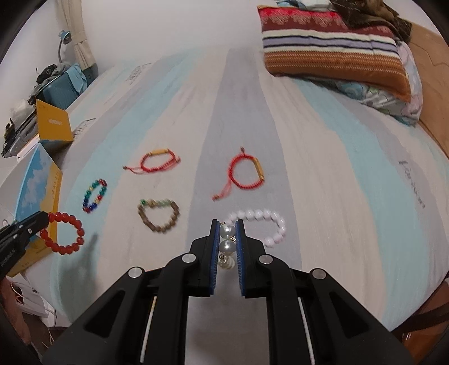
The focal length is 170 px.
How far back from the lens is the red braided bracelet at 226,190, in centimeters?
The red braided bracelet at 226,190 sits about 25.6 cm away.

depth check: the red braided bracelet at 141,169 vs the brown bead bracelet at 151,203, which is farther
The farther one is the red braided bracelet.

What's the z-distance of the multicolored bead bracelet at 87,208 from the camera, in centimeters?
I'd say 23.6 cm.

